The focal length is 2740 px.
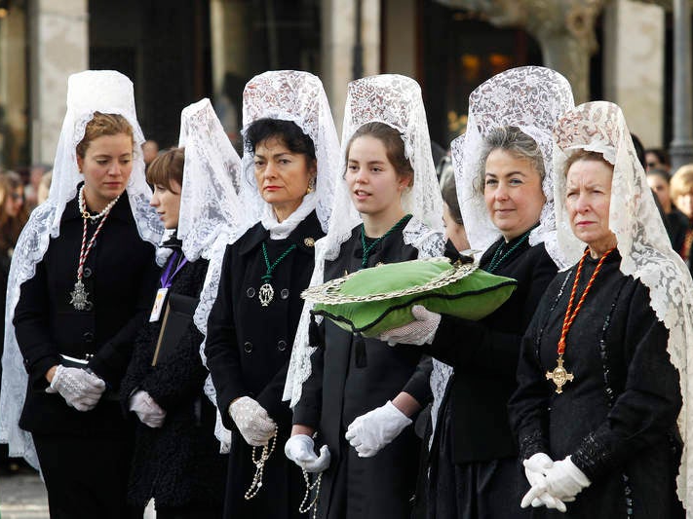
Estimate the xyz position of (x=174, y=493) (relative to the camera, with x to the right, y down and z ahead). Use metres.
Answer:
(-0.67, 0.92, 10.75)

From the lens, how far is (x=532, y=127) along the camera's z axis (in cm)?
914

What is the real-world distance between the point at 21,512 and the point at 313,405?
7.38 meters

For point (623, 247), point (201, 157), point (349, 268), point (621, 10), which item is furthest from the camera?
point (621, 10)

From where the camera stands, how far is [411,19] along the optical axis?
41.1m

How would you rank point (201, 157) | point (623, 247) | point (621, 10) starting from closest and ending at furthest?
point (623, 247) < point (201, 157) < point (621, 10)

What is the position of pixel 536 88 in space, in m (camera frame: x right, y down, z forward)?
(0.65, -0.58, 9.32)

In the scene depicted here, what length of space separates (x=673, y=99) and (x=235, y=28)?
6.60 meters

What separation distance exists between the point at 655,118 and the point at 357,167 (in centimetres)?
2661

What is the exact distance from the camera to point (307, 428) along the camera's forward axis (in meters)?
9.56

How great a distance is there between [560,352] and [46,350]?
449 centimetres

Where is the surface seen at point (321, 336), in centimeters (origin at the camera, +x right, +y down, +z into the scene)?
(-9, 27, 970)

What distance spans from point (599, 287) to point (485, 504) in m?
0.92

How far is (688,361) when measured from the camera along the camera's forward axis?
7600 mm

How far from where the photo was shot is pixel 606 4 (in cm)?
2988

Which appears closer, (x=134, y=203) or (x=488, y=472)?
(x=488, y=472)

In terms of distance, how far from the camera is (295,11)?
39067 mm

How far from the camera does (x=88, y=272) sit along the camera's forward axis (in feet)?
39.5

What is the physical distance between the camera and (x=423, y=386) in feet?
29.5

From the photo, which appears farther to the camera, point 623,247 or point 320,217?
point 320,217

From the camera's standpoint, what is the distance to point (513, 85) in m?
9.34

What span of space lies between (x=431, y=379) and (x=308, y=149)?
5.99 feet

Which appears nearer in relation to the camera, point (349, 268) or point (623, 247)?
point (623, 247)
